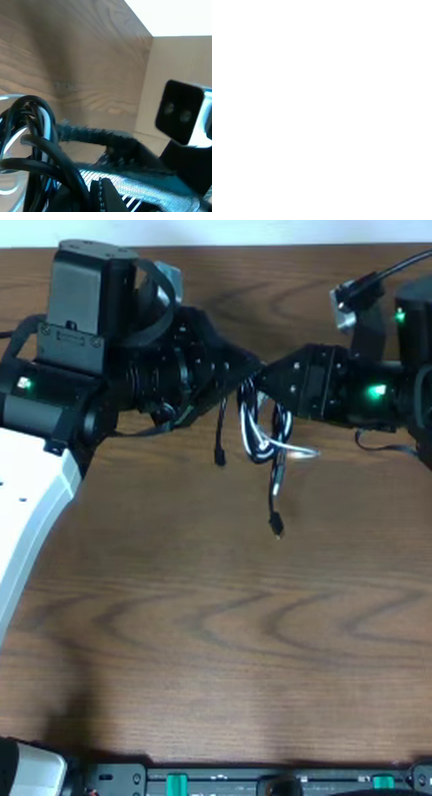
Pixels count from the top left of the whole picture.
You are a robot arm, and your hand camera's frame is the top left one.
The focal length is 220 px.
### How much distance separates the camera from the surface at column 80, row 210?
Approx. 7.7 cm.

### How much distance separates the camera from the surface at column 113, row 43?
Approx. 68.3 cm.

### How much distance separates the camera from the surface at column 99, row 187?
Approx. 8.5 cm.

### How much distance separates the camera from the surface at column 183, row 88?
Approx. 15.8 cm.

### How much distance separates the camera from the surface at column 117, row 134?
Approx. 18.6 cm.

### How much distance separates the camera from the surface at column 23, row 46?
Approx. 39.4 cm.

